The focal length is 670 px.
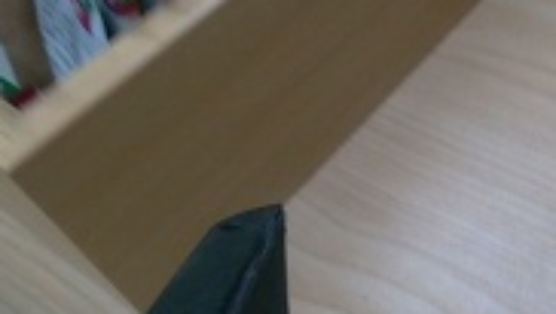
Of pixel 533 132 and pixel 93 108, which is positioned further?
pixel 533 132

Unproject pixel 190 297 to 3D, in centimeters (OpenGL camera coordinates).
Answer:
(-0.9, -1.6, -7.7)

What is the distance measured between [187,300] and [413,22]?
174mm

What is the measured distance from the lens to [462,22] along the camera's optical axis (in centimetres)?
25.1

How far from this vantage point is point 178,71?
16.5 cm

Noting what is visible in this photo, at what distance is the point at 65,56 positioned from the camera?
20.7cm

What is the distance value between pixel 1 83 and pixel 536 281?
15.2 centimetres

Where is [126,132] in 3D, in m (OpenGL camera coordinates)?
(-0.034, 0.005, -0.162)

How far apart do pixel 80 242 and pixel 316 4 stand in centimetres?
8.8

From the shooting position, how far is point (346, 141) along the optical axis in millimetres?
226

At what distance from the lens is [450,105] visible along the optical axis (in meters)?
0.23

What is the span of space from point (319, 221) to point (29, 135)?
0.09m

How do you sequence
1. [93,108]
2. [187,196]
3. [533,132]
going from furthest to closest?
1. [533,132]
2. [187,196]
3. [93,108]

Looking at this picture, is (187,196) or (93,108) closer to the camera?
(93,108)

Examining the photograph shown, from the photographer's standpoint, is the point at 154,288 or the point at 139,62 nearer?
the point at 139,62

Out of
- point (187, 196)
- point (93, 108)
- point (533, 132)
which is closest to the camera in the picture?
point (93, 108)

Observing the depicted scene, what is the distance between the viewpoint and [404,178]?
0.21 metres

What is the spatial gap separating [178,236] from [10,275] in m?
0.07

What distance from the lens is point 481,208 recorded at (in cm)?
19.4

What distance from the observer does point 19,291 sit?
22.2 cm

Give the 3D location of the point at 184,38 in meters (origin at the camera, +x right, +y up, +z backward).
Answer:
(-0.021, 0.027, -0.163)

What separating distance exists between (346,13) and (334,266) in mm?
76

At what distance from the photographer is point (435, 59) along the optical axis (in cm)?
24.2
